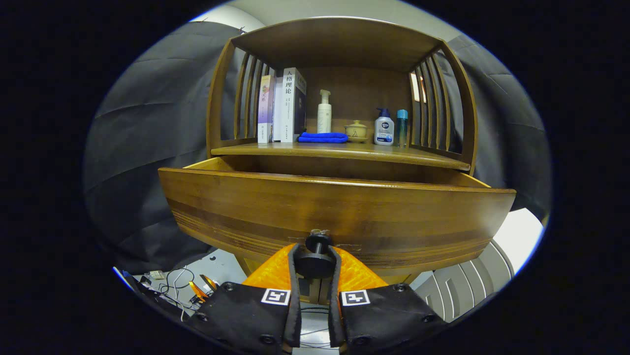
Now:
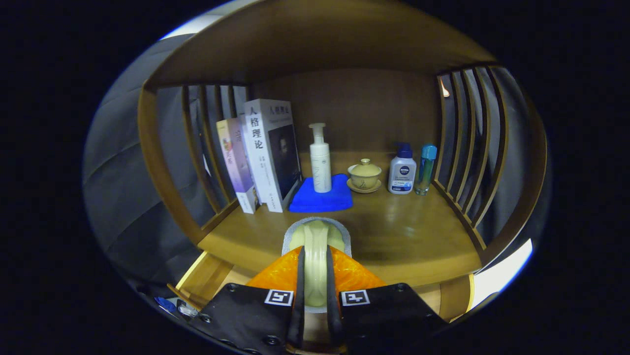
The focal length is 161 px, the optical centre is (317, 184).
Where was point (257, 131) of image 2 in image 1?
[289, 83]
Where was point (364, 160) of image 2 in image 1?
[355, 121]
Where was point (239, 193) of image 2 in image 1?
[261, 124]
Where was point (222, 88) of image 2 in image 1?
[264, 64]
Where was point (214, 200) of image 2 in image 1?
[237, 131]
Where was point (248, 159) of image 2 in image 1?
[274, 104]
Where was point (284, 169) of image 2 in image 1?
[297, 118]
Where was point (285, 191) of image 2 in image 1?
[295, 131]
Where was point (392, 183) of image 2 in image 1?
[377, 135]
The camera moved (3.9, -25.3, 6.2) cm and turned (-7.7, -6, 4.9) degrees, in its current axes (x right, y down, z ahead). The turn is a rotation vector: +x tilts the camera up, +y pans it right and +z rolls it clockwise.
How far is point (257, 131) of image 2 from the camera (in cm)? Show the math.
Match in image 1: (289, 83)
Lens distortion: too large to triangulate
Depth by eye ~ 27.0 cm
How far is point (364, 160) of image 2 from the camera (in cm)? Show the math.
Match in image 1: (355, 121)
Lens distortion: too large to triangulate
Depth by eye ~ 37.9 cm
